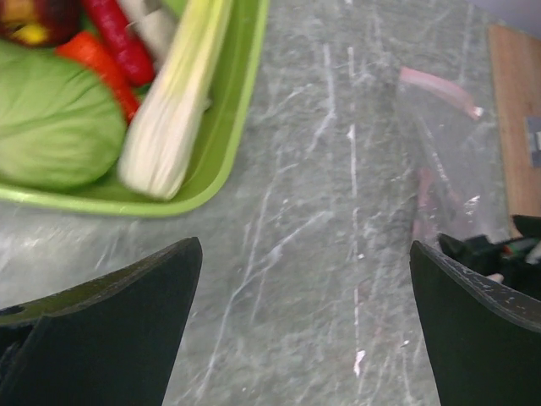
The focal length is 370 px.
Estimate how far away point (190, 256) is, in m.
0.138
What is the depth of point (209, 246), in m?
0.381
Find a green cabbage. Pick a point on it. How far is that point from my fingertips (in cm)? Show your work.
Where the fingertips would meet: pixel (304, 248), depth ≈ 14.9 cm
Green cabbage: pixel (42, 114), depth ≈ 24.8 cm
Ahead = object depth - fingertip depth = 24.8 - 14.9 = 9.9 cm
Right of the fingertips ≈ -18.4 cm
Down from the fingertips ≈ -8.0 cm
Distance = √(ahead² + right² + down²) = √(9.9² + (-18.4)² + (-8.0)²) = 22.4 cm
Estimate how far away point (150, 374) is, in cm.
10.6
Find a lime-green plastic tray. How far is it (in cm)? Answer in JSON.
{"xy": [219, 137], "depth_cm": 34.7}
